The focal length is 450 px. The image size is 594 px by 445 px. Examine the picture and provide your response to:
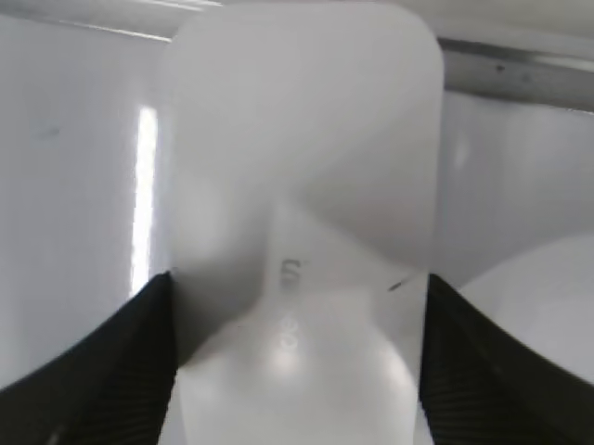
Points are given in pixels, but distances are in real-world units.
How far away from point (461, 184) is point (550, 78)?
3.0cm

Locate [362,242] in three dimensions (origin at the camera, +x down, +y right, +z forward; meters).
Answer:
(0.008, 0.014, 0.098)

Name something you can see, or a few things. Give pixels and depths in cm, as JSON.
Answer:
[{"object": "eraser", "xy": [302, 233], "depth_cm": 9.8}]

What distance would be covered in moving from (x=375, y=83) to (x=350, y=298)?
46mm

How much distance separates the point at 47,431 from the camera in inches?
2.37

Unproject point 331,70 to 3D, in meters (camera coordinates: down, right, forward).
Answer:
(-0.028, 0.007, 0.093)

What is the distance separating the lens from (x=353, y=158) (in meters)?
0.095

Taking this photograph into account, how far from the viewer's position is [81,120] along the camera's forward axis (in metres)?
0.131

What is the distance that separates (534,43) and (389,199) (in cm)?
4.9

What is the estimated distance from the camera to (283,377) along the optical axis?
10.6 cm

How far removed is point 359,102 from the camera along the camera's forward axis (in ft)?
0.308

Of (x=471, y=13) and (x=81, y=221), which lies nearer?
(x=471, y=13)

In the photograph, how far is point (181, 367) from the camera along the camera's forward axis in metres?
0.111

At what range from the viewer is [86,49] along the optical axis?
0.415ft

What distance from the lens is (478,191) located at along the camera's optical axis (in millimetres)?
112

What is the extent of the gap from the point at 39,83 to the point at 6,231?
5.0 cm

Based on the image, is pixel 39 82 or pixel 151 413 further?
pixel 39 82

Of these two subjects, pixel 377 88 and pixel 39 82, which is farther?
pixel 39 82
